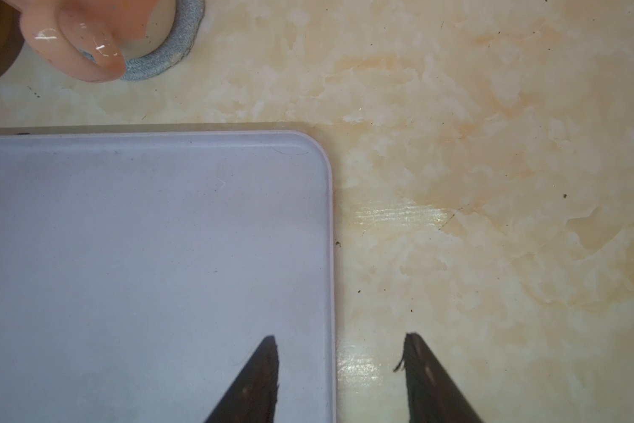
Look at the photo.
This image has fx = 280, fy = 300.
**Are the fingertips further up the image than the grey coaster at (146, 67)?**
no

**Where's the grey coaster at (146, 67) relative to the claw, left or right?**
left

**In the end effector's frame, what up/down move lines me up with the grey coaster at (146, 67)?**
up by 6.6 centimetres

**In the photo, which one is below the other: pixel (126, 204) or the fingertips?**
the fingertips

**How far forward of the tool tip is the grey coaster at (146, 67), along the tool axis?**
18.7 centimetres

